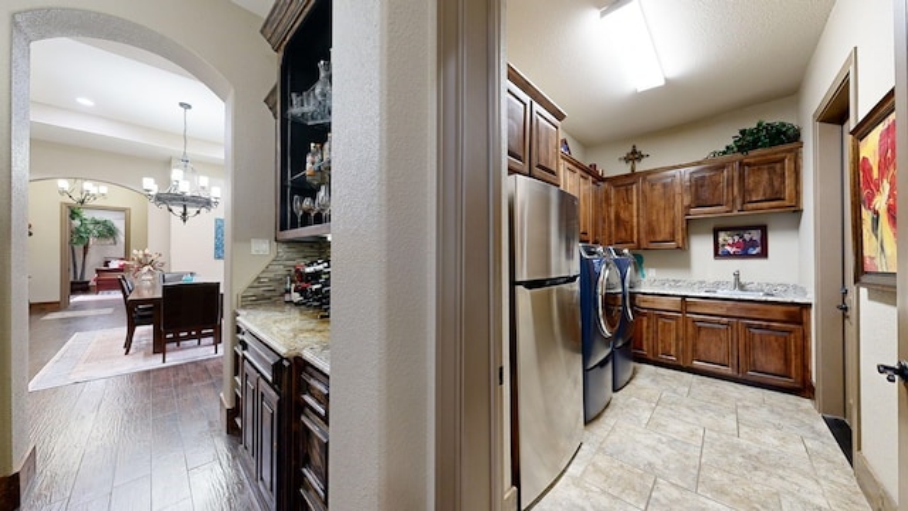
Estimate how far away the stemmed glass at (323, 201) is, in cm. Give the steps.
Edge pixels: (322, 184), (322, 222)
True span: about 22.2 cm
Span in pixels = 222 - 184 = 38 px
Focal length: about 320 px
Distance from the camera = focal length * true span / span in pixels = 320 * 22.2 / 38 = 186.9 cm
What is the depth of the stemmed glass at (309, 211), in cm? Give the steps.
Edge pixels: (305, 197), (312, 222)
True span: about 16.8 cm
Span in pixels = sqrt((312 - 305)^2 + (222 - 197)^2) = 26 px
Distance from the camera = focal length * true span / span in pixels = 320 * 16.8 / 26 = 206.8 cm
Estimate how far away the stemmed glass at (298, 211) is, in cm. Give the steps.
Edge pixels: (297, 195), (298, 223)
True span: about 19.3 cm
Span in pixels = sqrt((298 - 297)^2 + (223 - 195)^2) = 28 px
Distance from the camera = focal length * true span / span in pixels = 320 * 19.3 / 28 = 220.6 cm
